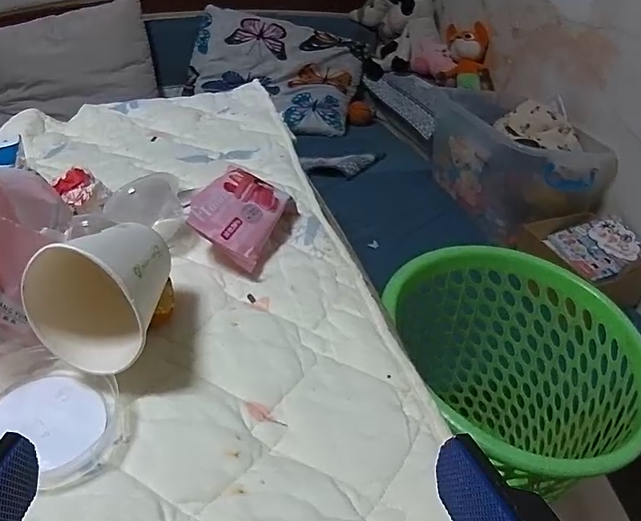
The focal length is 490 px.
For the green basket at pixel (526,365) and the desk at pixel (274,487), whose distance to the camera is larger? the green basket
For point (338,332) and the paper cup at pixel (94,303), whose distance to the camera is larger? point (338,332)
For point (175,5) and point (159,421), whose distance to the camera is larger? point (175,5)
